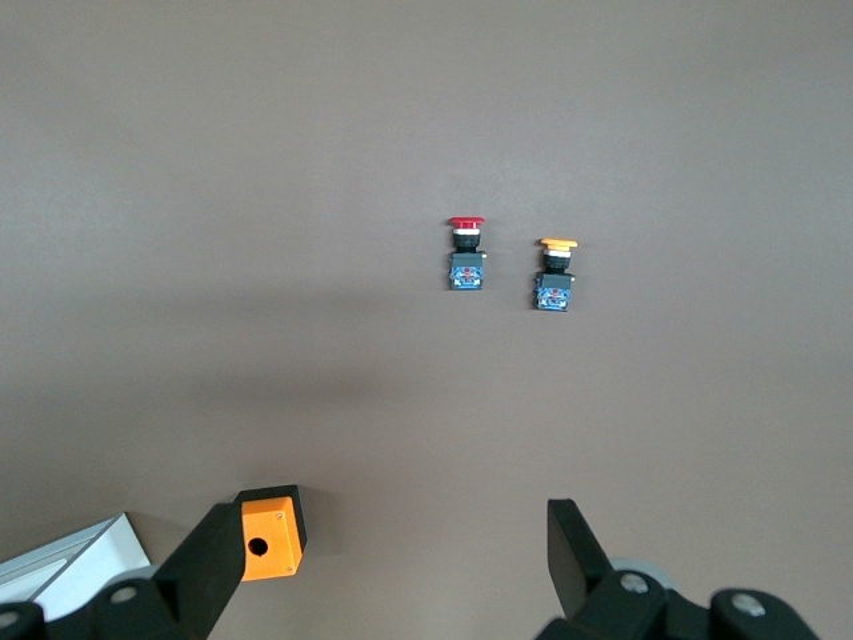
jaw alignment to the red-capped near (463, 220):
5.0 cm right and 12.2 cm up
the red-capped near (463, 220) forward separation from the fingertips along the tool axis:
39.6 cm
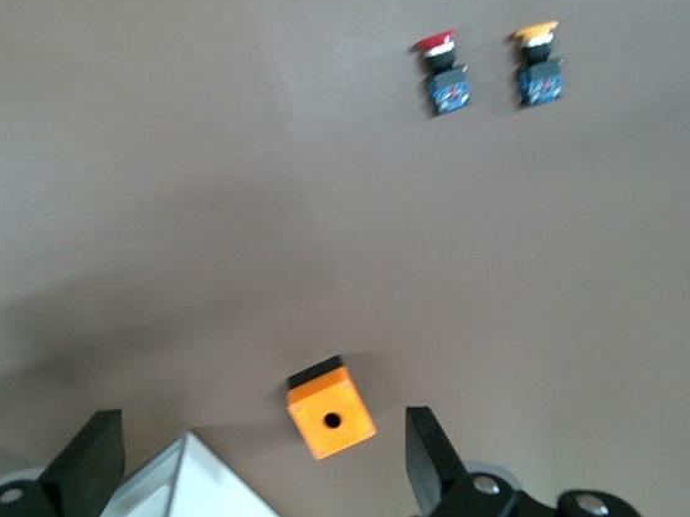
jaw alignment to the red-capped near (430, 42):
14.9 cm right and 22.2 cm up
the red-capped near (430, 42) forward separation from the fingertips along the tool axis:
34.2 cm
